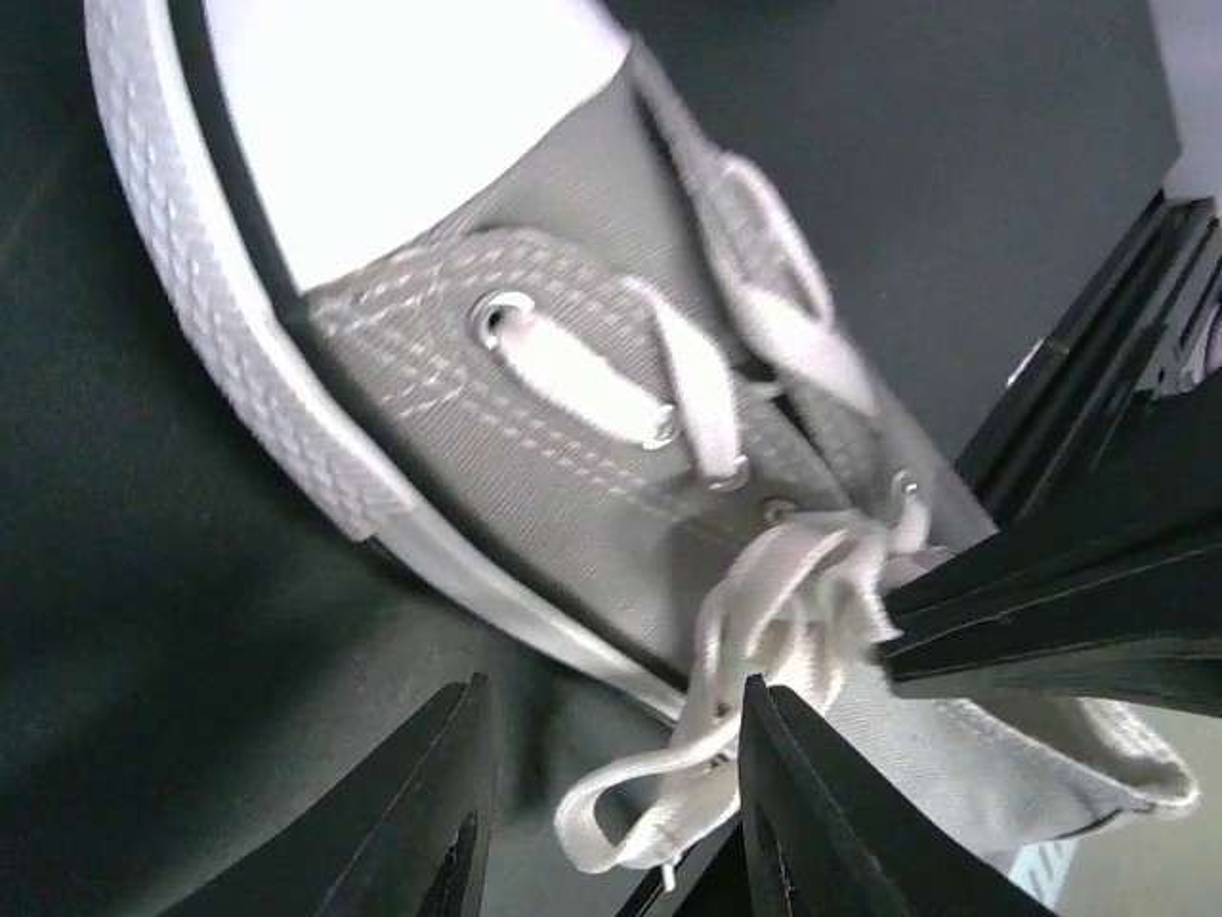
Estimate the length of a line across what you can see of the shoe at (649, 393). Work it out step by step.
True size ≈ 8.1 cm
Edge pixels: (408, 565), (821, 272)
Apparent size = sqrt((821 - 408)^2 + (565 - 272)^2) = 506 px
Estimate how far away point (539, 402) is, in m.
0.11
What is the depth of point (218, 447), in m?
0.11
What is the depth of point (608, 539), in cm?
12.3
